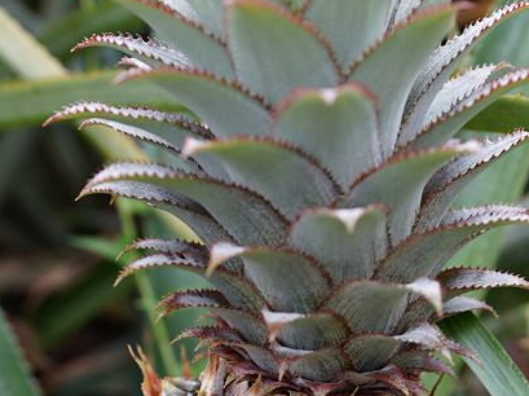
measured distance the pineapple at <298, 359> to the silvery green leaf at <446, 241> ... 0.052 m
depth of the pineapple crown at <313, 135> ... 0.362 m
